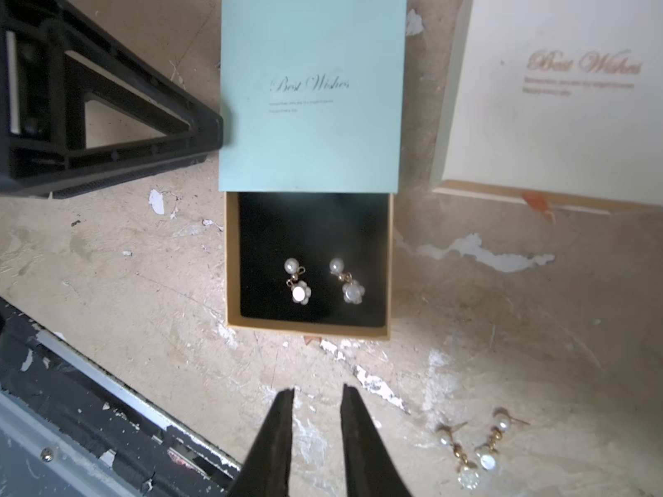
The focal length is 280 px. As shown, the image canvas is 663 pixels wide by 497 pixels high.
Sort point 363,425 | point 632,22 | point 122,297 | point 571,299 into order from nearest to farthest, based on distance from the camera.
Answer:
1. point 363,425
2. point 632,22
3. point 571,299
4. point 122,297

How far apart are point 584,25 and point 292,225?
0.150 m

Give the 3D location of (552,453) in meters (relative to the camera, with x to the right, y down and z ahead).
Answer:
(0.121, 0.105, 0.162)

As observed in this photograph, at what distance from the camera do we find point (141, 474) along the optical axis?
0.199 meters

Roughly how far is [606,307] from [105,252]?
1.037 ft

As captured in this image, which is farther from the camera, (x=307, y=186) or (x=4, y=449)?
(x=4, y=449)

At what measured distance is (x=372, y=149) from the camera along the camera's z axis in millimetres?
133

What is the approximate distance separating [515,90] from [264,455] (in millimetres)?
155

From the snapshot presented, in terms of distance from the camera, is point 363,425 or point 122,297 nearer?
point 363,425

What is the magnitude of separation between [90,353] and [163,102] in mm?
195

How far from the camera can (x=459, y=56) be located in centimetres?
13.5

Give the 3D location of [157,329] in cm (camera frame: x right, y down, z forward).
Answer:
(-12.6, 5.5, 19.4)

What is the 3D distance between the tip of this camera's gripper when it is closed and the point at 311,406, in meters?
0.097

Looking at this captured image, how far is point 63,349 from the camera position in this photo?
0.205 meters

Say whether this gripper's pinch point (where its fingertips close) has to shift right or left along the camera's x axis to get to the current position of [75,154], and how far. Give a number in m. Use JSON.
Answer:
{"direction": "left", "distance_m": 0.086}

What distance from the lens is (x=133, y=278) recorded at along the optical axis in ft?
0.640

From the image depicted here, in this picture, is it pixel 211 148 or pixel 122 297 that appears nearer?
pixel 211 148

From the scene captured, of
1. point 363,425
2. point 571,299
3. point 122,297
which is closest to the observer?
point 363,425

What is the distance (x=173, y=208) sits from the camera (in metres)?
0.188

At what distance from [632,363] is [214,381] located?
24.1cm

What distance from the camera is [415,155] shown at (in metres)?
0.165

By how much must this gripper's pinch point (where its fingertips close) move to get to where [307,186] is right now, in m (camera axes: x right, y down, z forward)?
(-0.007, -0.079, 0.043)

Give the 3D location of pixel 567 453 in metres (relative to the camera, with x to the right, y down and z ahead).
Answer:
(0.127, 0.104, 0.161)

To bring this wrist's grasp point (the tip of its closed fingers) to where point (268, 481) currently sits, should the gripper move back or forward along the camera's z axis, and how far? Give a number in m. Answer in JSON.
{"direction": "back", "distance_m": 0.036}

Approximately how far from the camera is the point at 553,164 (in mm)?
123

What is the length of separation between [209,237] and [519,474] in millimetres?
227

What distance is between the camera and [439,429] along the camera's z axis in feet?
0.557
